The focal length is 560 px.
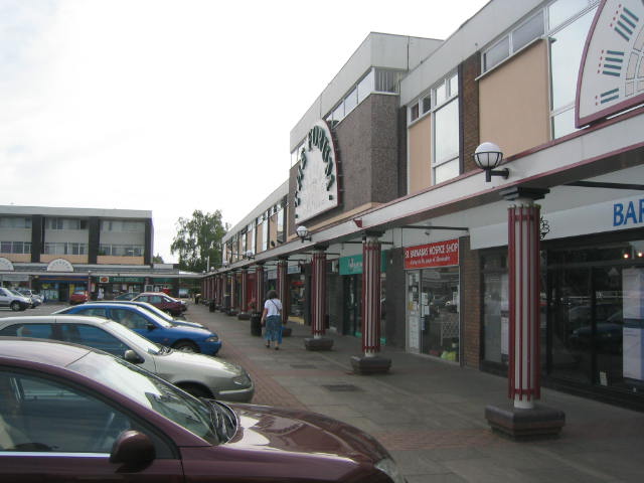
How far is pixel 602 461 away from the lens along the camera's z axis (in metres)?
5.96

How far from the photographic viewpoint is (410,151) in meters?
16.6

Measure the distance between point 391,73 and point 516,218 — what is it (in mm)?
12104

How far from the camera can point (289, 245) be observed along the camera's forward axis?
20.2 m

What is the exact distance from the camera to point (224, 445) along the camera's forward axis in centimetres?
304

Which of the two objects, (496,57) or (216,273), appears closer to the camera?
(496,57)

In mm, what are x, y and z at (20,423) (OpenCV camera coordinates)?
(-1554, 937, 2879)

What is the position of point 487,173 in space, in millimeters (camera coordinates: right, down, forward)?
(2126, -872, 7168)

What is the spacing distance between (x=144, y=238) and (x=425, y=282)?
222 ft

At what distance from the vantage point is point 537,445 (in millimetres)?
6586

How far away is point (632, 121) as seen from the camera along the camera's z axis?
5.44 meters

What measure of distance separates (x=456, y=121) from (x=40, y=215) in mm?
71184

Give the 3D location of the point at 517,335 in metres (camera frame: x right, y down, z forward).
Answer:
(2.46, 1.18, 7.02)

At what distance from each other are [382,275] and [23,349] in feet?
48.4

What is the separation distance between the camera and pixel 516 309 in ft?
23.2

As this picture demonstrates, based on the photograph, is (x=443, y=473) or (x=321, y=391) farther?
(x=321, y=391)

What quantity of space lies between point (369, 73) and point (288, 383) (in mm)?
11395

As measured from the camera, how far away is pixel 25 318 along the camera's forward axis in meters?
7.71

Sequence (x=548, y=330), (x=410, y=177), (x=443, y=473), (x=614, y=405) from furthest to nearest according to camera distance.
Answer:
(x=410, y=177) > (x=548, y=330) > (x=614, y=405) > (x=443, y=473)

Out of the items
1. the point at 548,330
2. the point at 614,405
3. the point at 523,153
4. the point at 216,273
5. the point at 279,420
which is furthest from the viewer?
the point at 216,273

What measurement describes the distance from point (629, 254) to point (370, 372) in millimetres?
5529

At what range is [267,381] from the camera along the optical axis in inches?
423

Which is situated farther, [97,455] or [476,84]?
[476,84]
